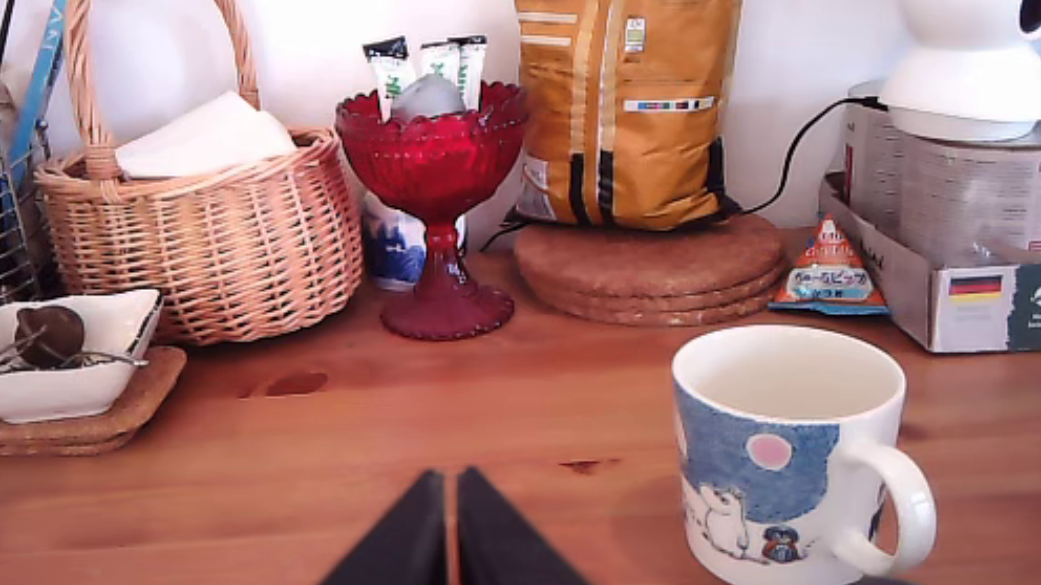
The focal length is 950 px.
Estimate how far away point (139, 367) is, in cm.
53.2
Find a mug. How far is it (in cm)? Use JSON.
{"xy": [760, 512], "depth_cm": 35.0}
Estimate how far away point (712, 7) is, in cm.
61.0
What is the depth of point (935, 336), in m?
0.527
